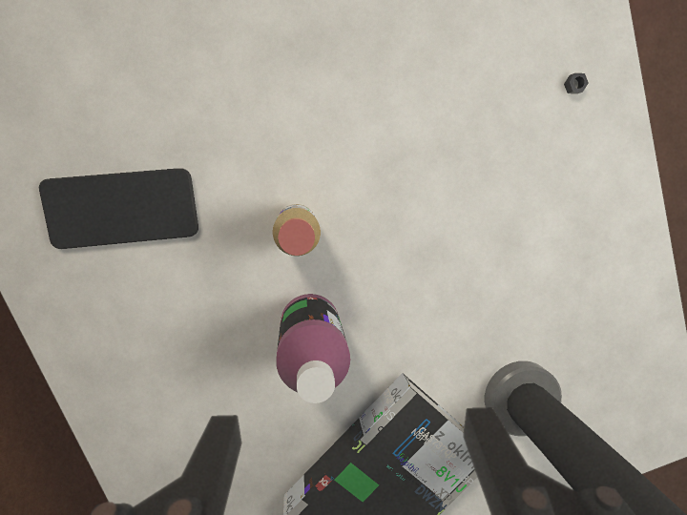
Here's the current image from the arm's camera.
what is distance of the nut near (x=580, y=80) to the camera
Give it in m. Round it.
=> 0.47
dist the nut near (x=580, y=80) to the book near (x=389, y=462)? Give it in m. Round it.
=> 0.47
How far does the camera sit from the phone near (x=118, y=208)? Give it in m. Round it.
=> 0.44
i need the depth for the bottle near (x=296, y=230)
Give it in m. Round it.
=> 0.35
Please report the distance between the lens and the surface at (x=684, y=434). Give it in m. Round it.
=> 0.57
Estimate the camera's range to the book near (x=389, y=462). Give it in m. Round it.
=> 0.49
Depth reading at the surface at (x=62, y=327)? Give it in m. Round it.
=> 0.46
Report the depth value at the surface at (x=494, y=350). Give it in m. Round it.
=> 0.52
